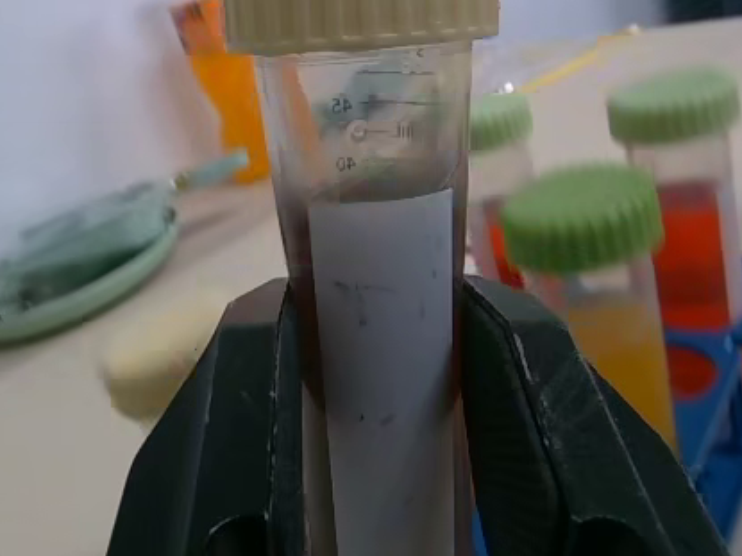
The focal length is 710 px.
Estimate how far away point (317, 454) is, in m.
0.09
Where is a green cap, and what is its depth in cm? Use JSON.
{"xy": [583, 217], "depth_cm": 14.4}
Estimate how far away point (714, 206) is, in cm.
19.9
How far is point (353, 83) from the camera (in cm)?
7.6
